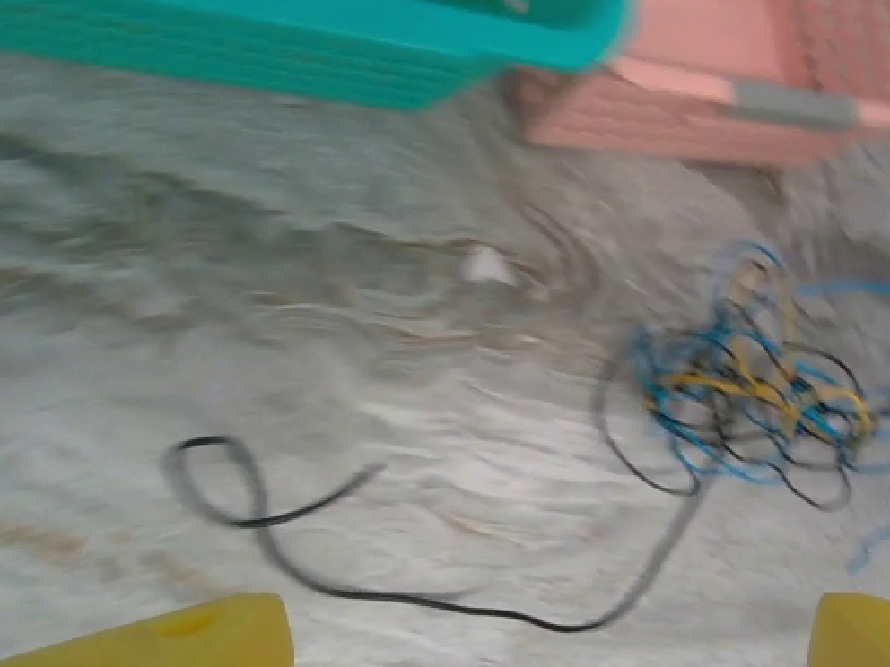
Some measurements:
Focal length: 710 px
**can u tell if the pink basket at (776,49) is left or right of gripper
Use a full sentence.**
To bring the tool in line with the pink basket at (776,49), nudge it right.

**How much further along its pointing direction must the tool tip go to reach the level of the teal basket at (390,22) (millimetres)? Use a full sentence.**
The gripper's remaining advance to be level with the teal basket at (390,22) is 145 millimetres.

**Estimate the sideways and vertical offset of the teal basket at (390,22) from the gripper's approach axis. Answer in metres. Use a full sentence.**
The gripper should go 0.044 metres to the left and 0.075 metres up.

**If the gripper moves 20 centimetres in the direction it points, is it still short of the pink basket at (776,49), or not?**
yep

